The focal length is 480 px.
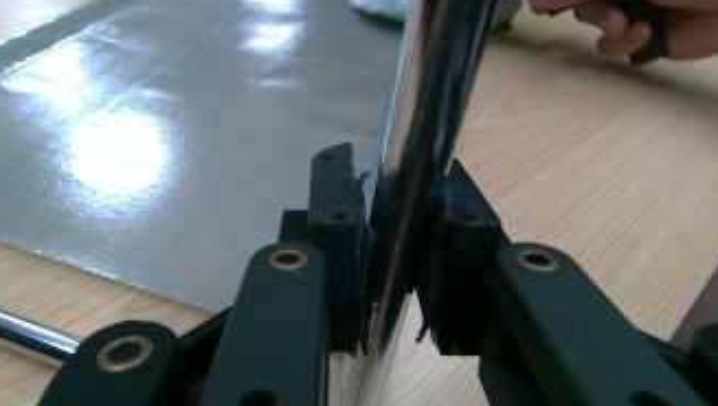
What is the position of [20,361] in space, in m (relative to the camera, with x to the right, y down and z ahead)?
(-0.104, 0.049, 0.143)

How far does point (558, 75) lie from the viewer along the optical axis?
33.5 cm

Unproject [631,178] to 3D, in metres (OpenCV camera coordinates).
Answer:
(0.139, -0.013, 0.251)

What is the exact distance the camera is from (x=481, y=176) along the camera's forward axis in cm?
23.9

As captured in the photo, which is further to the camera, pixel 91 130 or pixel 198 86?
pixel 198 86

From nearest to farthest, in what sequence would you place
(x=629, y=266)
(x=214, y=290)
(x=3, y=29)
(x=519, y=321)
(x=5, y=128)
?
(x=519, y=321) → (x=214, y=290) → (x=629, y=266) → (x=5, y=128) → (x=3, y=29)

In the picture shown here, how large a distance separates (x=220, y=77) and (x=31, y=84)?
10.6 cm

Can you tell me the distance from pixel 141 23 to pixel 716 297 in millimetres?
371

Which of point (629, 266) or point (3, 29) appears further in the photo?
point (3, 29)

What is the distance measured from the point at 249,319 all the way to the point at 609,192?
22.6 cm

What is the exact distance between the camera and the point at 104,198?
0.649 ft

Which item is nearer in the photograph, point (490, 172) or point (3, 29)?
point (490, 172)

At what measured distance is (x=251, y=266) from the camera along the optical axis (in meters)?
0.072

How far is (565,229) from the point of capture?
21.6cm

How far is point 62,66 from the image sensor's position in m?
0.276

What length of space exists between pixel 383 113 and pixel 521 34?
0.184 meters

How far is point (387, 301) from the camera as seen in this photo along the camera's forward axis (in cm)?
9.5

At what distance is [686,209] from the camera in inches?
9.32

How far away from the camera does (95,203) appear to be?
19.6 cm

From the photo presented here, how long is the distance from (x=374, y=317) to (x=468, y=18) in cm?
5.9

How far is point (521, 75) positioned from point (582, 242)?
158mm

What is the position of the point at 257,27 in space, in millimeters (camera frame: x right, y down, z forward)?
(-76, -131, 346)

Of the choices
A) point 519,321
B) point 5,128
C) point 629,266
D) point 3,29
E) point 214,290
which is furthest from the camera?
point 3,29
